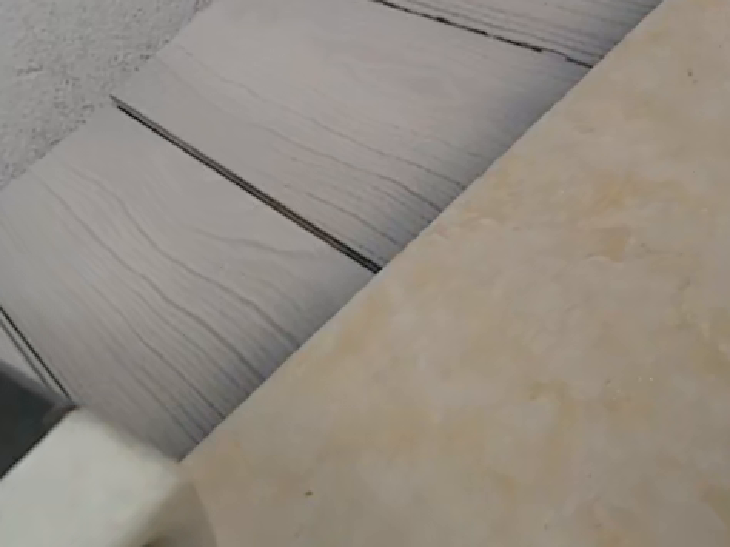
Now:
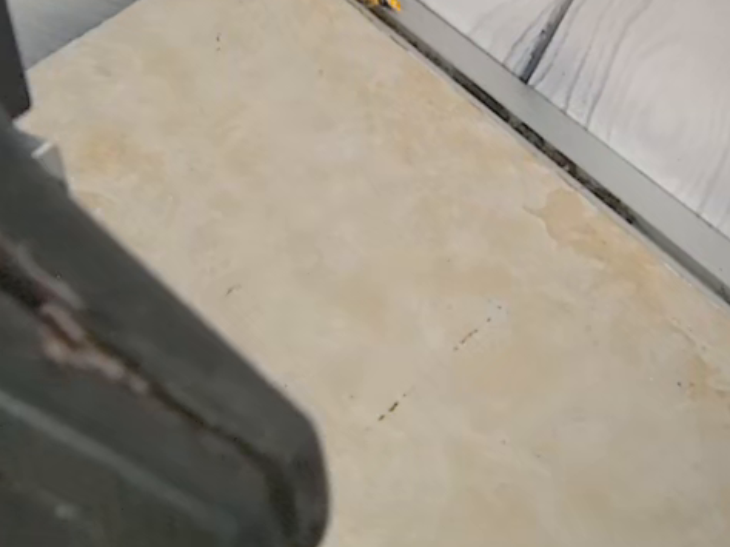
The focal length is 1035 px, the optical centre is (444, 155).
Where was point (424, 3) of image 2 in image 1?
out of view
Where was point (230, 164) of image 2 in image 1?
out of view
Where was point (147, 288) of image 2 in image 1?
moved
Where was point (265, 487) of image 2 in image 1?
moved
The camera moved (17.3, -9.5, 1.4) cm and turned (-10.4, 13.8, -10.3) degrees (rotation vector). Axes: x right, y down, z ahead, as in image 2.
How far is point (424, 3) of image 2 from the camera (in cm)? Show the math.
Match in image 1: out of view, so can't triangulate
Estimated depth ≈ 70.2 cm
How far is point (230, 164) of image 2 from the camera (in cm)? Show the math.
Match in image 1: out of view, so can't triangulate
Estimated depth ≈ 63.8 cm
